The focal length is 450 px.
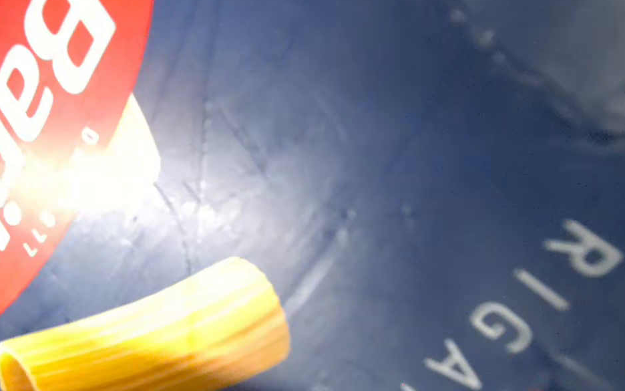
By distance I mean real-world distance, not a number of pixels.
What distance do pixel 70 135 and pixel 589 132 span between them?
2.54 inches

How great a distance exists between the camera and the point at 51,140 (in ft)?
0.21

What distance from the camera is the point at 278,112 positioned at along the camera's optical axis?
59mm

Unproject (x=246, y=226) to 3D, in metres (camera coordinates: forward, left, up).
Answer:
(0.061, 0.009, -0.004)

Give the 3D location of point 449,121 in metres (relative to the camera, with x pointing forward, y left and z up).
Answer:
(0.058, -0.014, 0.008)

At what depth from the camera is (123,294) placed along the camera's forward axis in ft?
0.21

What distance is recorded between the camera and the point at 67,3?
62mm

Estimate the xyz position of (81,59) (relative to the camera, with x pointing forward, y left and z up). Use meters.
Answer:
(0.062, 0.035, 0.020)

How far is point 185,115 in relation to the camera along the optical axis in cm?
6.0

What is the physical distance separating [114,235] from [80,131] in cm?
1.6

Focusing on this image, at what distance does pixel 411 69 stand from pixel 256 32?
1.9cm

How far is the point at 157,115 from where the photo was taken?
6.1 cm

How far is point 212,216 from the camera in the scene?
61 mm

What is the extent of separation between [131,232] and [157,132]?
15mm

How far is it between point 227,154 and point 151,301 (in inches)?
0.94

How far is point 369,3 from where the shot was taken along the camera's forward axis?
58 millimetres

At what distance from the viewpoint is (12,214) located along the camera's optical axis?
0.07 metres

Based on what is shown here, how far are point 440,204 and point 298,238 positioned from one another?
16 millimetres
